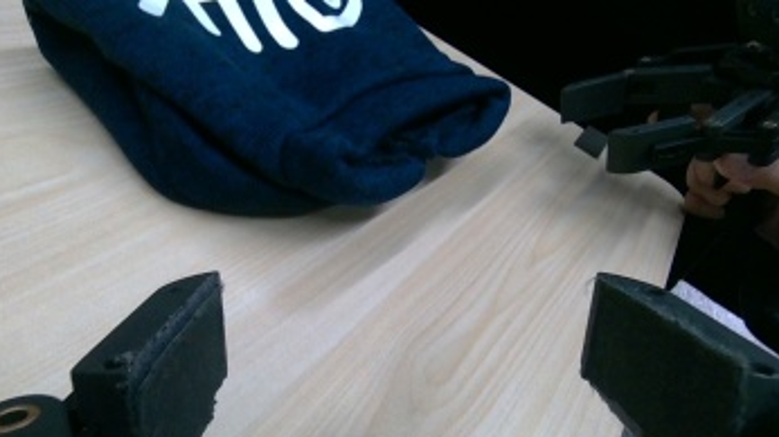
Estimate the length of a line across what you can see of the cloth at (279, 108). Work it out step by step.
True size ≈ 20.3 cm
Edges: (91, 108), (505, 108)
Size in the image = 505 - 91 = 414 px
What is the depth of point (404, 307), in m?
0.200
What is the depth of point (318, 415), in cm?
15.7
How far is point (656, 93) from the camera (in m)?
0.304
